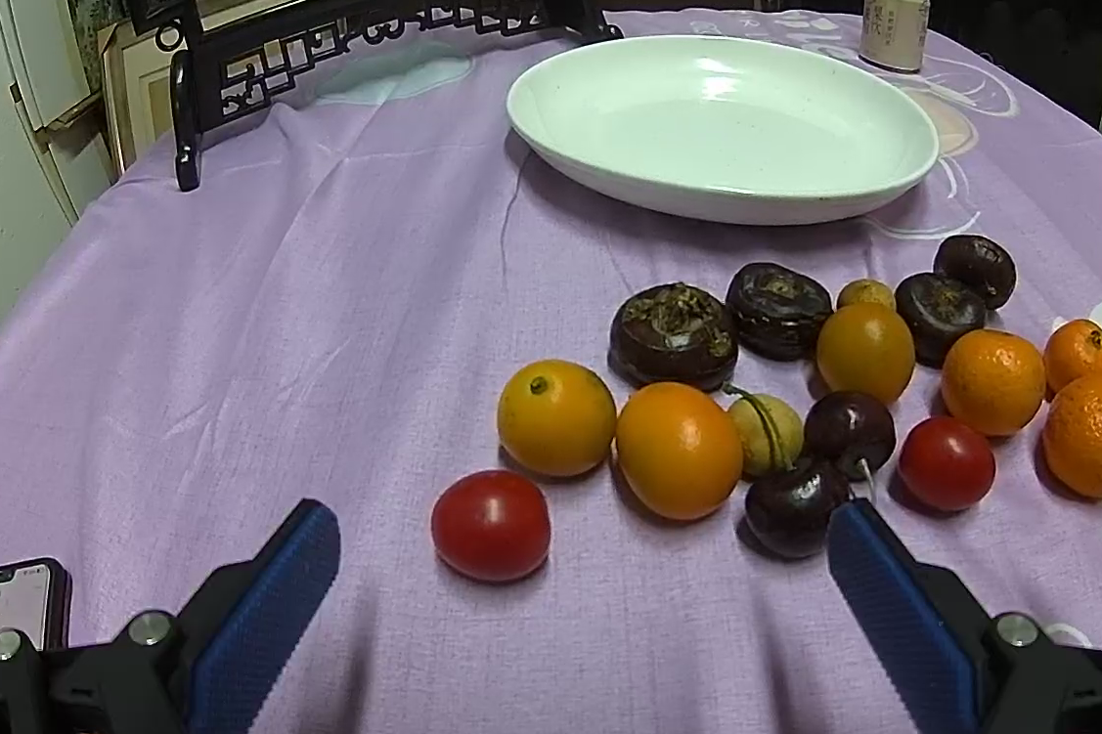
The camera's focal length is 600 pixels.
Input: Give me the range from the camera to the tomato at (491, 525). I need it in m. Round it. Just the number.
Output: 0.14
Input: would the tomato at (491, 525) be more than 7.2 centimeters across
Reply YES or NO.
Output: NO
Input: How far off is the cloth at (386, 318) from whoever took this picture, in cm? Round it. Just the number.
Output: 24
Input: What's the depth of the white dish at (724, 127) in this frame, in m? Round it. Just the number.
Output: 0.36
